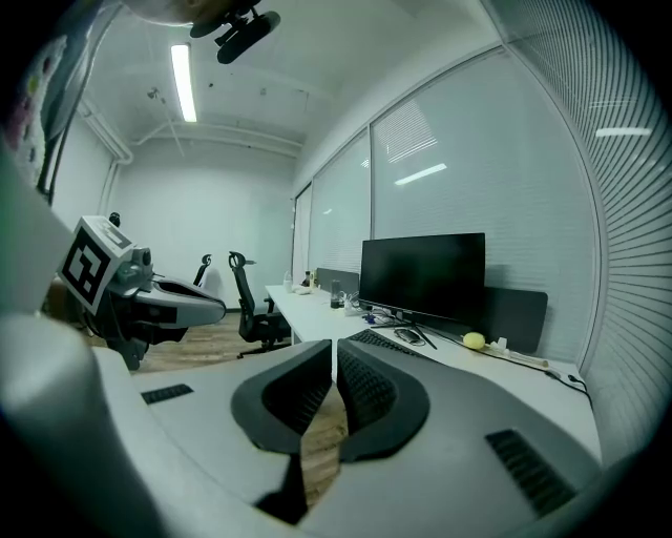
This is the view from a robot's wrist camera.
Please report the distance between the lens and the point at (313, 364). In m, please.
0.08
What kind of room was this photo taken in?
An office-like room
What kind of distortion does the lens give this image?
Fisheye distortion, with curved lines
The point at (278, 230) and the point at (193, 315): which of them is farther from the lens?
point at (278, 230)
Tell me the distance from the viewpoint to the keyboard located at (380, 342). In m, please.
0.57
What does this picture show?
A wide-angle view over a gripper's dark fingers shows a white desk with a black monitor, an office chair and a white device bearing a black-and-white square marker.
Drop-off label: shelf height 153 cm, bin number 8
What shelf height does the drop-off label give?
The label gives a shelf height of 153 cm.
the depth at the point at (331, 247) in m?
1.76
